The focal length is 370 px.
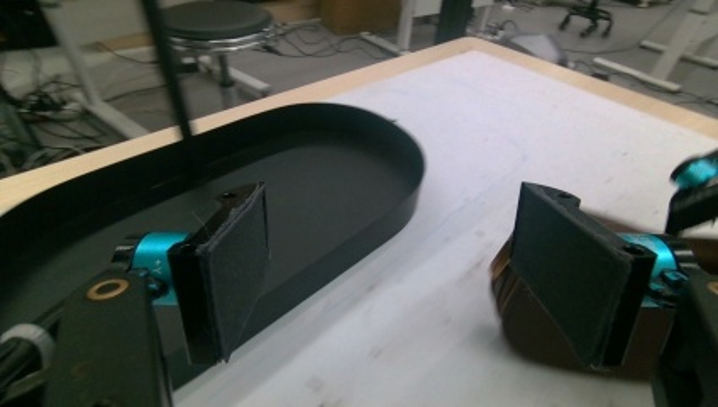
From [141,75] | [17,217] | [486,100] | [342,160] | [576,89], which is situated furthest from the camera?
[141,75]

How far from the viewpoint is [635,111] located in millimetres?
439

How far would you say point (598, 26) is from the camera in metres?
2.958

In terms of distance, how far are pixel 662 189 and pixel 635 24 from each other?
377.1 centimetres

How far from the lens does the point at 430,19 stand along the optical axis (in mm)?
2624

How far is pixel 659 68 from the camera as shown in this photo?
2.186m

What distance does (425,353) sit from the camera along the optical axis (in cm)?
19.8

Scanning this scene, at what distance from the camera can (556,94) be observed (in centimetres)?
45.8

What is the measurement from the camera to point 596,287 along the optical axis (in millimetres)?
73

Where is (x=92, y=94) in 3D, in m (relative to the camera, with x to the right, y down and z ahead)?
(-1.044, -0.428, 1.425)

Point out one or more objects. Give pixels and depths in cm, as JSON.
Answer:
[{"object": "black tray", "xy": [339, 170], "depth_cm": 31.1}]

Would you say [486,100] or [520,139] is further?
[486,100]

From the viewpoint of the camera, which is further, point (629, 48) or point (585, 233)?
point (629, 48)

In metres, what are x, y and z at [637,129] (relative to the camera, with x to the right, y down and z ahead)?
(0.307, -0.082, 0.402)

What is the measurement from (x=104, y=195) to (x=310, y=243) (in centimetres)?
14.6

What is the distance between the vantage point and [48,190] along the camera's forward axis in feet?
0.735

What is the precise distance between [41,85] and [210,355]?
211.2 cm

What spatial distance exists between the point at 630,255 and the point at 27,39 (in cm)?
262.6
